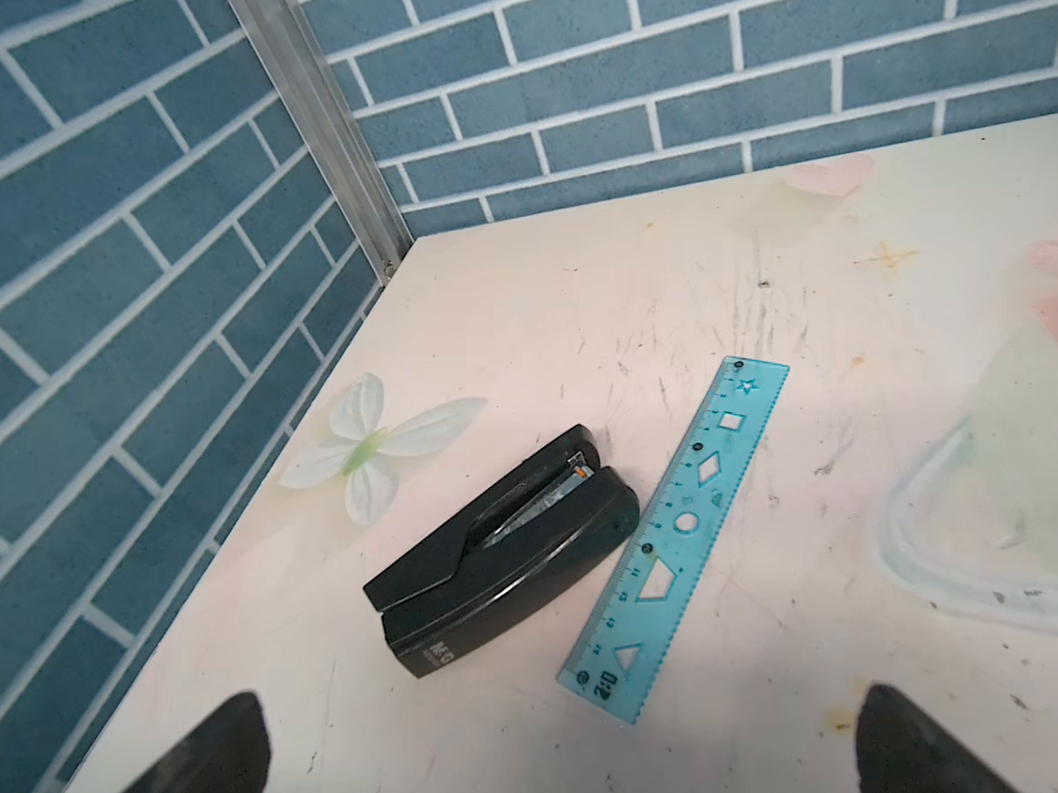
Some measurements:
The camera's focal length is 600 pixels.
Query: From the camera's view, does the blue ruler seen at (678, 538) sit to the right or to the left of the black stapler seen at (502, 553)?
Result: right
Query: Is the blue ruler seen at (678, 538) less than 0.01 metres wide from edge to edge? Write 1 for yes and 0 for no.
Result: 0
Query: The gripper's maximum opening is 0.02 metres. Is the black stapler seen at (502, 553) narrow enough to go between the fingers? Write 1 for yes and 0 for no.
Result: 0
